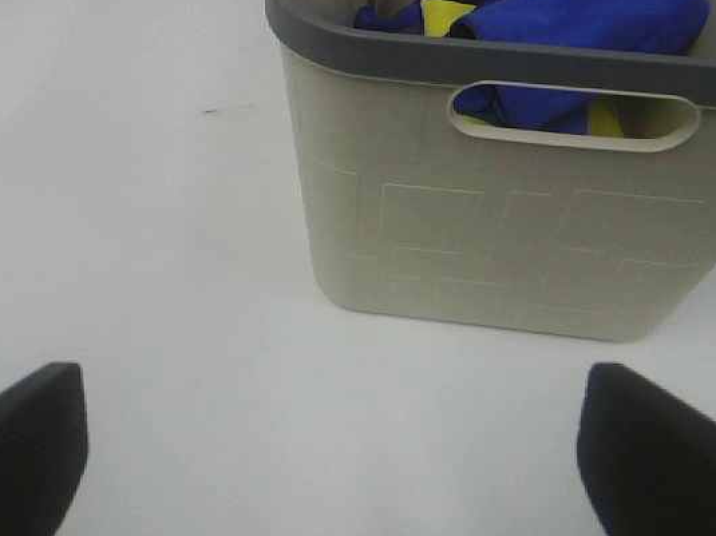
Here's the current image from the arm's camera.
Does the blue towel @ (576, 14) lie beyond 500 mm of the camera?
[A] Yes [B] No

[B] No

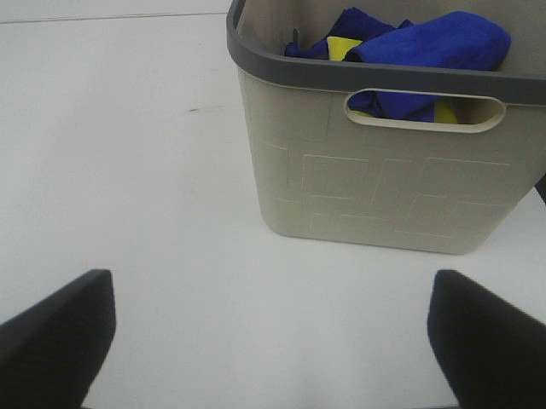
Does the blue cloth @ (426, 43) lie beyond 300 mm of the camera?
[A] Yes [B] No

[A] Yes

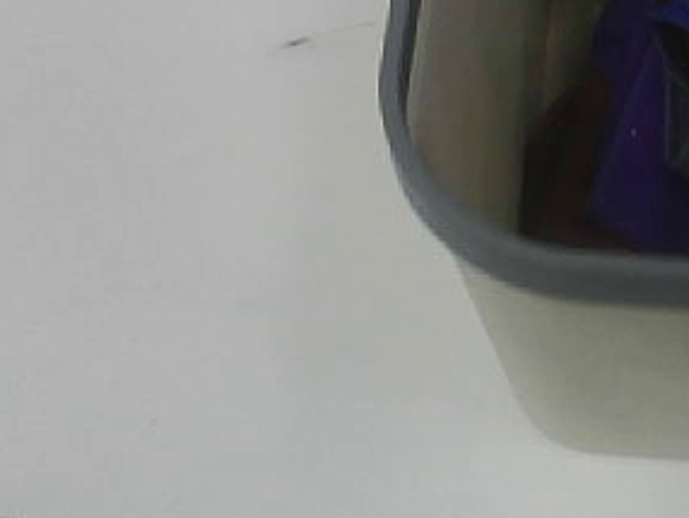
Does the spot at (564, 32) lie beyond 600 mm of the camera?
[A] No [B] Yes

[A] No

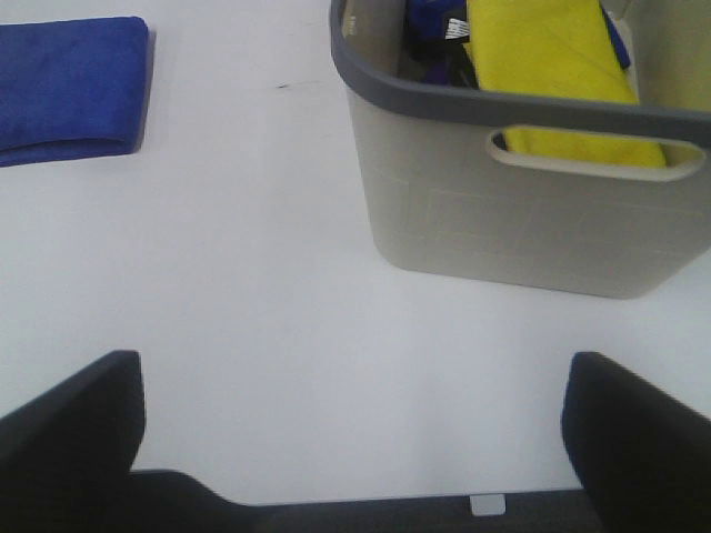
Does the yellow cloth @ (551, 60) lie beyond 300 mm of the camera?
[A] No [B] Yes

[B] Yes

